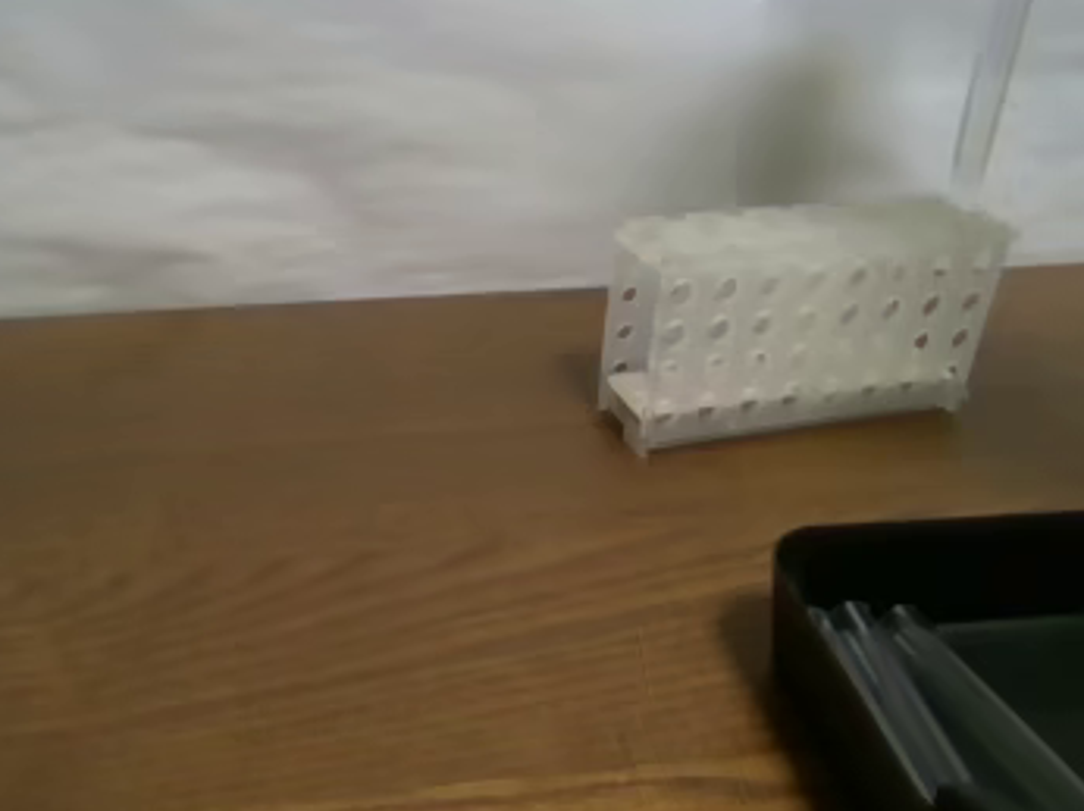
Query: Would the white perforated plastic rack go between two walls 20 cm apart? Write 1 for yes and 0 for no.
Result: 1
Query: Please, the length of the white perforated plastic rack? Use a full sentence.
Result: A ruler laid along the white perforated plastic rack would read about 17.9 cm.
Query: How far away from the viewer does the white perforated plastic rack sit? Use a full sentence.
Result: Measured from the camera, the white perforated plastic rack is 46.0 cm away.
